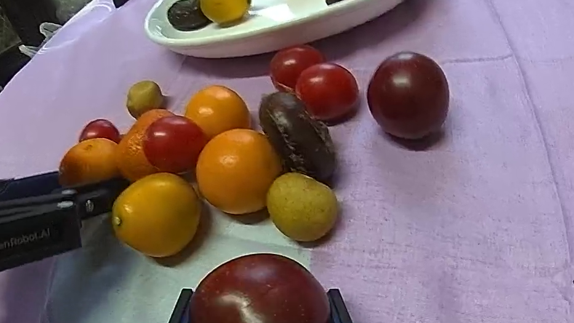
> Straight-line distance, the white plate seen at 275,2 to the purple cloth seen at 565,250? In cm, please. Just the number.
28.8
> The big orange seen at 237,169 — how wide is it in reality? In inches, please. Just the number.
1.3
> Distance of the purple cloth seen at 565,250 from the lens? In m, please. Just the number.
0.107
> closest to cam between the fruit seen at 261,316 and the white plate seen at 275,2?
fruit
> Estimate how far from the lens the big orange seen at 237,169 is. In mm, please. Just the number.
152
